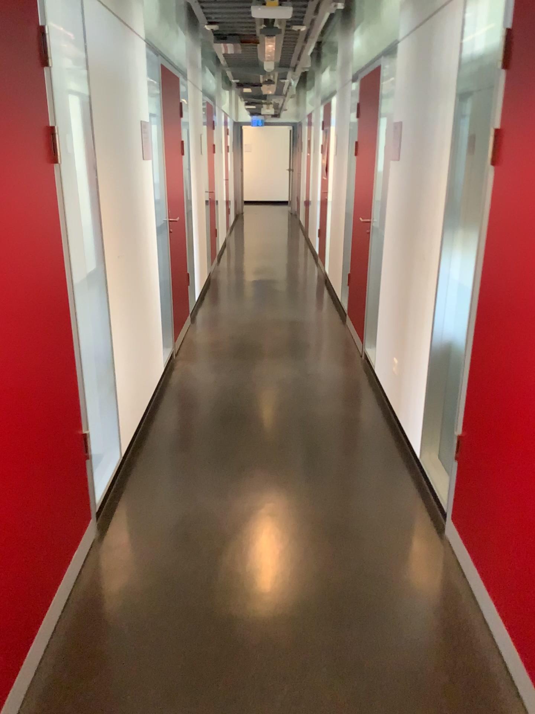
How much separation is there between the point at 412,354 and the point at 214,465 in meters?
1.21

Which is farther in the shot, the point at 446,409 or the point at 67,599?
the point at 446,409

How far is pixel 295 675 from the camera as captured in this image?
6.03ft

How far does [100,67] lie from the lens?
2.56 meters

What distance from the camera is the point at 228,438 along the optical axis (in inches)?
133

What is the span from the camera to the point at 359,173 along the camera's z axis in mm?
4719

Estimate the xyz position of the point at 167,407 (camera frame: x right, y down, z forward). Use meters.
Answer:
(-0.64, 0.37, 3.80)

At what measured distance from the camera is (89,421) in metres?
2.48

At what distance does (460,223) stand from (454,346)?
1.80 ft

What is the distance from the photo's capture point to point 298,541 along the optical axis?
97.4 inches

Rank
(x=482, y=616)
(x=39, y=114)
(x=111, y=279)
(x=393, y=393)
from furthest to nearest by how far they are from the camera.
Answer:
(x=393, y=393), (x=111, y=279), (x=482, y=616), (x=39, y=114)

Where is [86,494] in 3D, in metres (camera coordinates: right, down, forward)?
(-0.73, 0.59, 2.40)

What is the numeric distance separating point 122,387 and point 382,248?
191 cm

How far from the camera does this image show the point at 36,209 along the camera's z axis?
1827 millimetres

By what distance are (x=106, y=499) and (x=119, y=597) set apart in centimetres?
58

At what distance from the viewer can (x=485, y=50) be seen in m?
2.34

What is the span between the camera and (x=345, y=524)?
259cm

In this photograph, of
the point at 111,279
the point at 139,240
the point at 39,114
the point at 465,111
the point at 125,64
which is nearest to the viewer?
the point at 39,114

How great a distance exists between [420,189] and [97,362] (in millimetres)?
1837

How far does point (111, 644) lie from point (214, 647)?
1.13ft

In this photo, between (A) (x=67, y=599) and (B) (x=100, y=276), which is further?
(B) (x=100, y=276)

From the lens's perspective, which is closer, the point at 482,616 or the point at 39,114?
the point at 39,114

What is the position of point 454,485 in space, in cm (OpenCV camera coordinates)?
(71, 51, 224)
